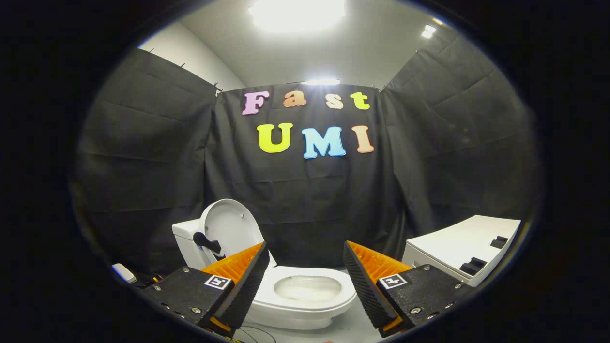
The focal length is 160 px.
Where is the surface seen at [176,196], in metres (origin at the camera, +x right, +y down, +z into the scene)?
(-0.955, 0.199, 0.879)

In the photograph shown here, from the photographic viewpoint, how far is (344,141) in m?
1.391

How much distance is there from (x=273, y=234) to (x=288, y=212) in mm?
249

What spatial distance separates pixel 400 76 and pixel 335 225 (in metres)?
1.738

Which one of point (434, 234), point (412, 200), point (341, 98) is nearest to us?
point (434, 234)

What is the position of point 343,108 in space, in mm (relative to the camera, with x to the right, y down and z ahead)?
(402, -770, 1513)

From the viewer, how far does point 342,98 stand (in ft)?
5.100

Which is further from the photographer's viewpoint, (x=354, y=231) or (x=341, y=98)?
(x=341, y=98)

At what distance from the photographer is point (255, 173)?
1.286 meters

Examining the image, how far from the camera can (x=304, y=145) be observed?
137.5 cm

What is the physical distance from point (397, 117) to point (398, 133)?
0.188 m

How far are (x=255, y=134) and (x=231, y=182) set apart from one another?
21.20 inches

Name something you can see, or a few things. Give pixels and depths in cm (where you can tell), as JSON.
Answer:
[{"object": "toilet", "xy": [305, 292], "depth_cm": 43.6}, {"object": "lid", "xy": [231, 228], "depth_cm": 54.9}, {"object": "tank", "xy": [185, 238], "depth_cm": 34.7}, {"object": "white cabinet", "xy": [460, 248]}]

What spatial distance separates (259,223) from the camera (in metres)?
1.180

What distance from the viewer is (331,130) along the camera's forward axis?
1.425m

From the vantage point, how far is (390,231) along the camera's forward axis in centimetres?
113.9

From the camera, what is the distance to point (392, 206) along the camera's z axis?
3.893 feet

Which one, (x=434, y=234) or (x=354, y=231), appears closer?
(x=434, y=234)
